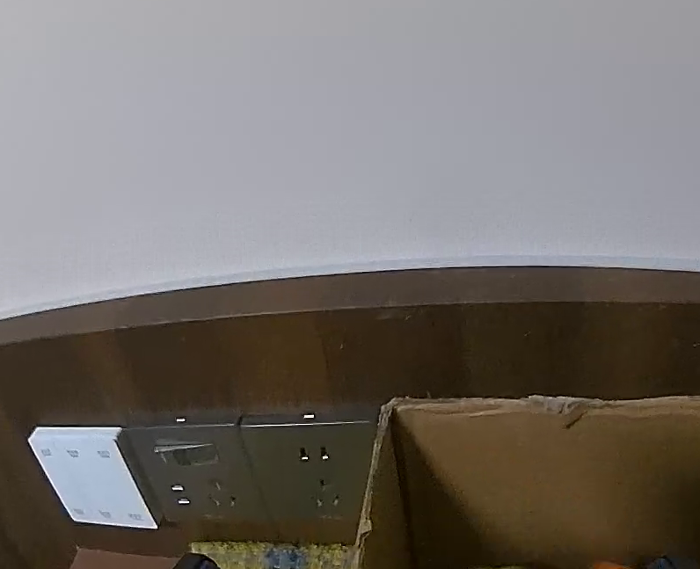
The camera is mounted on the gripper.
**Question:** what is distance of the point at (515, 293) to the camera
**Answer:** The depth is 263 mm.

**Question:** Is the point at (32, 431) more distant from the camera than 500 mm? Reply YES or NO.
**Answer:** NO

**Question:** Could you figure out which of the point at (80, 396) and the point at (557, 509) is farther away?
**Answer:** The point at (80, 396).

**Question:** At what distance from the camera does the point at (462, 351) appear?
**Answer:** Looks like 270 mm.

